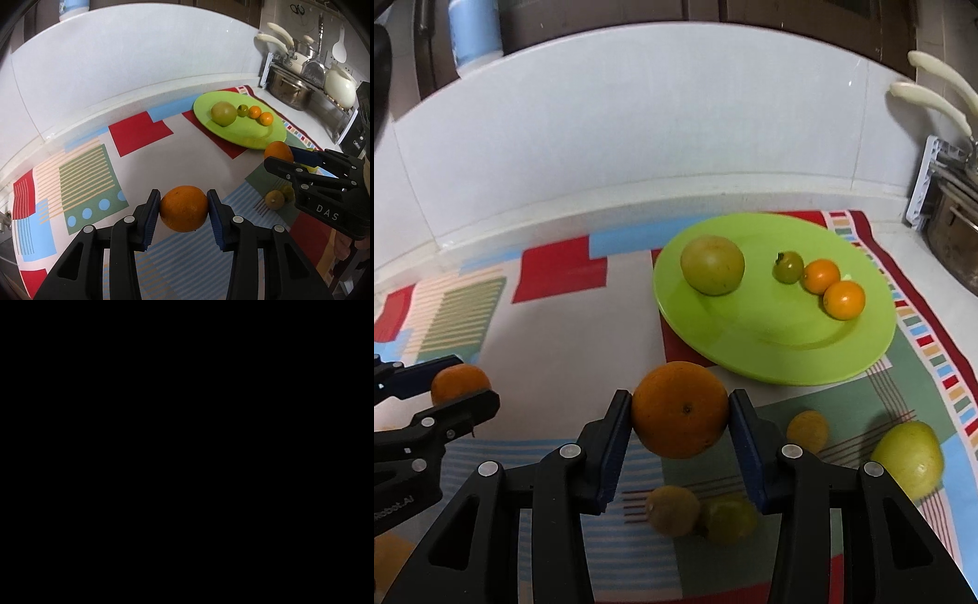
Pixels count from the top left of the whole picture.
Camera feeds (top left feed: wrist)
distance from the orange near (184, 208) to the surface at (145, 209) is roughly twenty-six millimetres
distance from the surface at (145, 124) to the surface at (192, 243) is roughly two hundred twenty millimetres
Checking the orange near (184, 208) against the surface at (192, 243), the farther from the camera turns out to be the surface at (192, 243).
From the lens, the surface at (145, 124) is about two hundred sixty-five millimetres away.
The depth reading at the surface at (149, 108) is two hundred eighty-seven millimetres.
